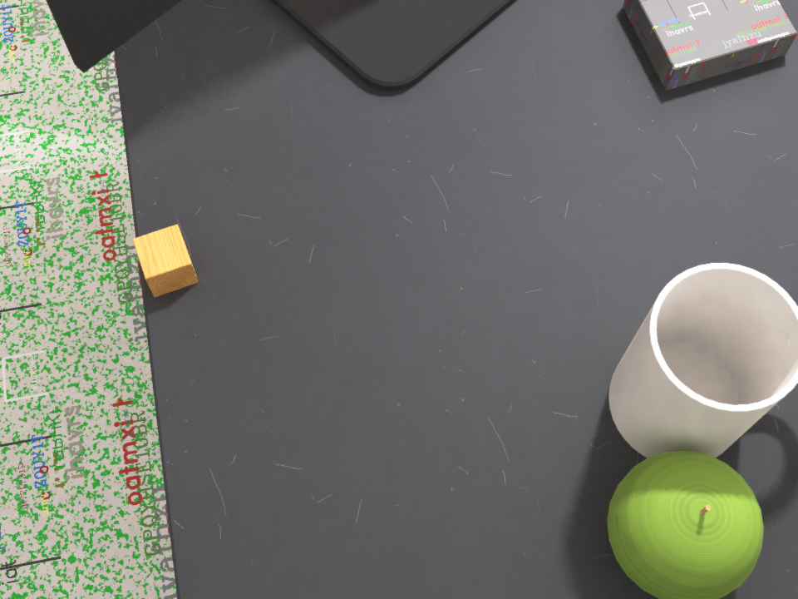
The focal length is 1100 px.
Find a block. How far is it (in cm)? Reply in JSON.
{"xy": [165, 260], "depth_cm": 64.9}
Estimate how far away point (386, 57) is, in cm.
72.8
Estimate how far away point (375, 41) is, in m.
0.733
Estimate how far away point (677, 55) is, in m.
0.713
